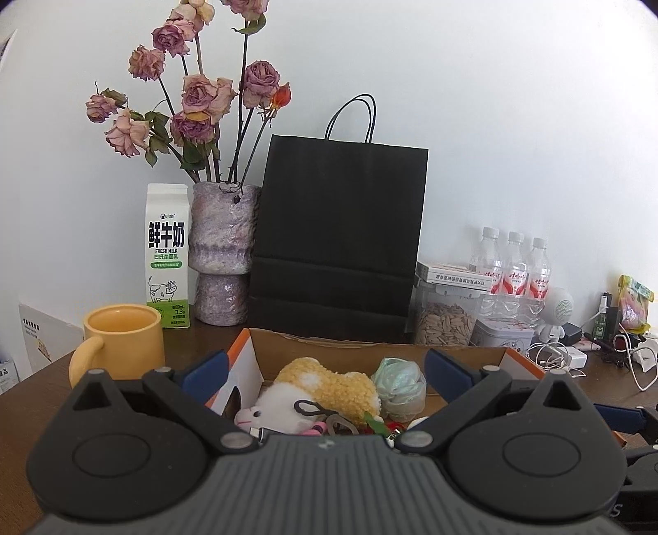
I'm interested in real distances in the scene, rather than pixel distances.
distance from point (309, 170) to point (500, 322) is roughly 42.4 cm
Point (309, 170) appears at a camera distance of 45.8 cm.
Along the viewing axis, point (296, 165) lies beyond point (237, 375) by 19.8 cm.
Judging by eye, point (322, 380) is 26.9 cm from the camera.
